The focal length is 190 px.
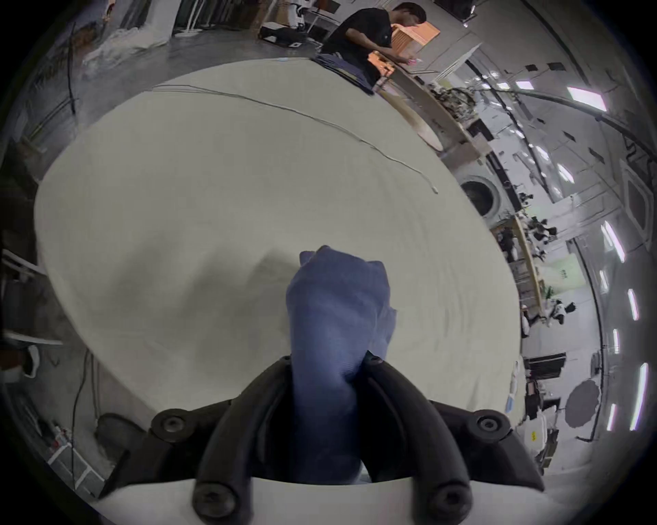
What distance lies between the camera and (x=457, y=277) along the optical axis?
1.511 feet

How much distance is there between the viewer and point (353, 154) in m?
0.360

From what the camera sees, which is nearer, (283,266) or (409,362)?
(283,266)

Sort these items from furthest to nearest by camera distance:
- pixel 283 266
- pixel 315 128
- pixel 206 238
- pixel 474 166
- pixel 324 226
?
pixel 474 166, pixel 315 128, pixel 324 226, pixel 283 266, pixel 206 238

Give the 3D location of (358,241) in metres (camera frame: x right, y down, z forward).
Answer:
(0.045, -0.033, 0.298)

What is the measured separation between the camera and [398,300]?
0.313 metres

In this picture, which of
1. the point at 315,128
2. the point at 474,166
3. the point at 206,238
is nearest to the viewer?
the point at 206,238

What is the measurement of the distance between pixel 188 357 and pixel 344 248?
0.237 meters

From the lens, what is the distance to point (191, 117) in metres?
0.196

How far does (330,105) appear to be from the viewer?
38.4 centimetres

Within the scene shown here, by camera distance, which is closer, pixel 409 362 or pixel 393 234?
pixel 409 362

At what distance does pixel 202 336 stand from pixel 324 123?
1.408ft

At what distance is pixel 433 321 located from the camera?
1.158 feet

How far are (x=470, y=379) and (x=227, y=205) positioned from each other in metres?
0.701

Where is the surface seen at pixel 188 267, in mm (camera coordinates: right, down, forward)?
(-143, 4, 165)

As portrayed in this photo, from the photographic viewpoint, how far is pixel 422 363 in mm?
310

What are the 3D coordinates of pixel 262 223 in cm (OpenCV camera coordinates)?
(-8.0, -4.8, 22.2)

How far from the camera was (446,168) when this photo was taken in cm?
75.6

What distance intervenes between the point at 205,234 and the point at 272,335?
0.131 meters

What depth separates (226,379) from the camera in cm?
15.6

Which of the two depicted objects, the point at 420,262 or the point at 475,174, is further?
the point at 475,174

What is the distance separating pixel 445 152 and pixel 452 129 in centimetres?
30.8

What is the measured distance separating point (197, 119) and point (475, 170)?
5.344 ft
